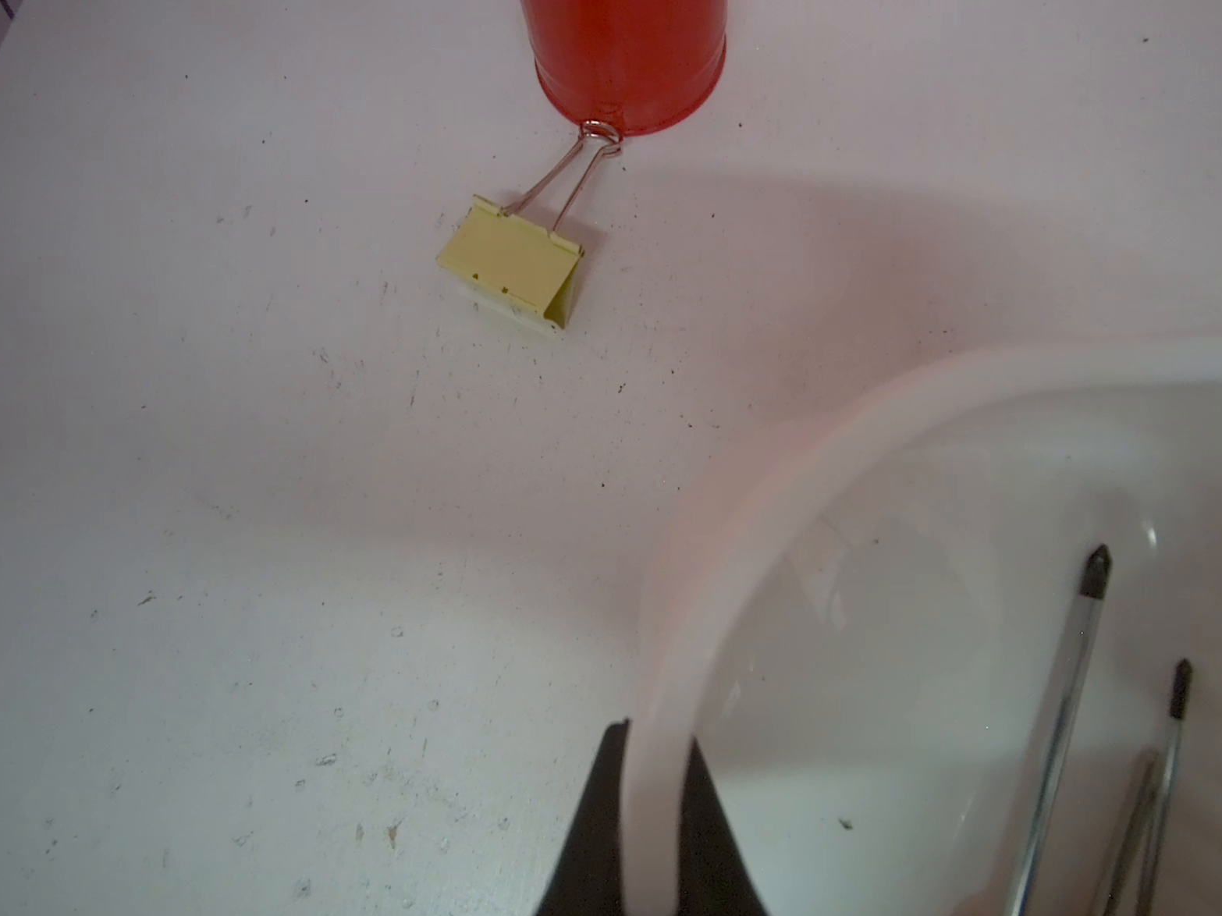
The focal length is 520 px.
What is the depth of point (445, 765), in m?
0.19
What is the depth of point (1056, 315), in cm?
21.2
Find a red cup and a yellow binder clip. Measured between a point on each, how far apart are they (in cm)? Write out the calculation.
Red cup: pixel (627, 56), depth ~ 21.3 cm
Yellow binder clip: pixel (513, 258), depth ~ 20.5 cm
Difference across the image ~ 9.2 cm
Depth difference = 21.3 - 20.5 = 0.8 cm
Distance = sqrt(difference across the image**2 + depth difference**2) = sqrt(9.2**2 + 0.8**2) = 9.2 cm
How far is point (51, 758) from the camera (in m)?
0.20
